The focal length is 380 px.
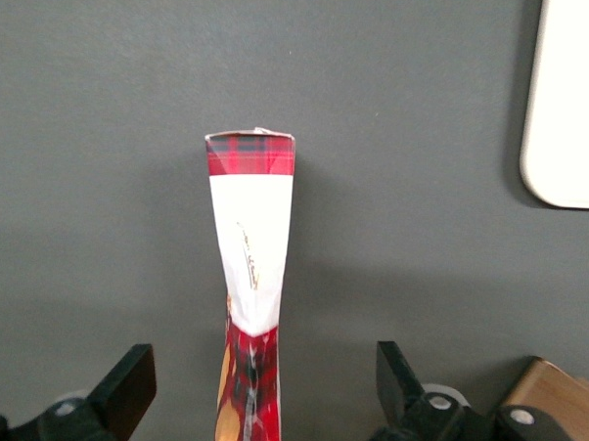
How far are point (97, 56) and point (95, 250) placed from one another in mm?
135

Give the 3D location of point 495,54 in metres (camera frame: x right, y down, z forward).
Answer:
(0.140, -0.116, 0.265)

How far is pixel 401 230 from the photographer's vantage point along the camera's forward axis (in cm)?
28.0

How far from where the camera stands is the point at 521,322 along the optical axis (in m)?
0.294

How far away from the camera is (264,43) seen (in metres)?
0.258

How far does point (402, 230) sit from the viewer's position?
280mm

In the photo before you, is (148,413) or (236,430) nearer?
(236,430)

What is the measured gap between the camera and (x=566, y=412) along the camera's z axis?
256 millimetres

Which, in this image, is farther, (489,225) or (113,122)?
(489,225)

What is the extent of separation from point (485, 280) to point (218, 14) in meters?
0.271

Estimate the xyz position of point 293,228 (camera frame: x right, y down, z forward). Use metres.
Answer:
(-0.001, 0.006, 0.276)

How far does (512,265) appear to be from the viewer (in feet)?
0.943

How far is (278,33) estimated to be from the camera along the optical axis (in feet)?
0.844

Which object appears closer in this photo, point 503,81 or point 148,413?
point 503,81

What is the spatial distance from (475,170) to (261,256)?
18.9cm

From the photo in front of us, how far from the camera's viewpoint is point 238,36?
0.256 m

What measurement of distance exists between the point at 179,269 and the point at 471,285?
0.720 feet

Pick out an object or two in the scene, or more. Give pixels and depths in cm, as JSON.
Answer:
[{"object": "tray", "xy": [562, 103], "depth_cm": 26.5}, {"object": "red cookie box", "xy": [250, 280], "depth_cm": 16.8}]
